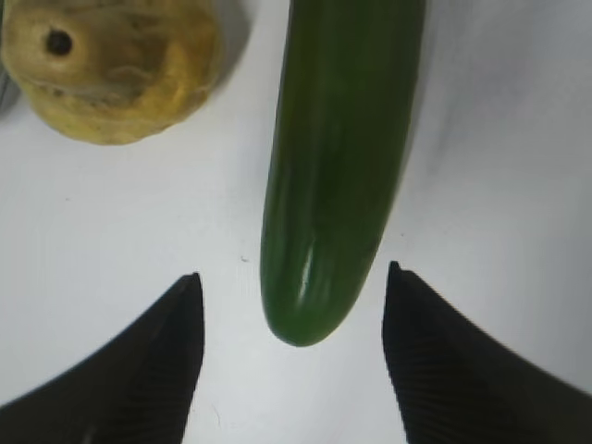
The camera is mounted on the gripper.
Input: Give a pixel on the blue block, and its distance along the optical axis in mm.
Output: not found
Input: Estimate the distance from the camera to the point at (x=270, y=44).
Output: 187mm
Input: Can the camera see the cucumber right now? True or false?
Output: true
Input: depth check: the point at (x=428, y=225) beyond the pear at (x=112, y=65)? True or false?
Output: true
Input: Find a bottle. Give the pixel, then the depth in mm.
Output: no bottle in view
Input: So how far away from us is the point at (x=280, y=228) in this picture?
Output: 164mm
